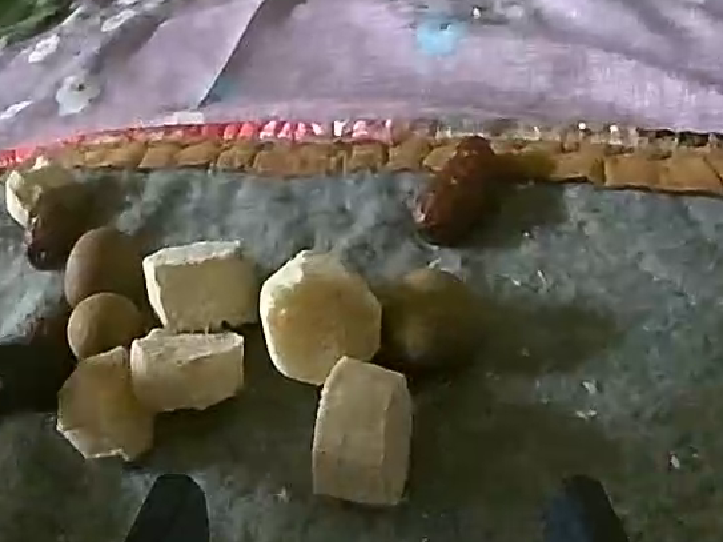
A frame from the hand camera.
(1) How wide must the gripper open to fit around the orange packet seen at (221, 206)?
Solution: no orange packet in view
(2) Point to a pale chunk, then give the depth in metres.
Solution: (364, 430), 0.16m
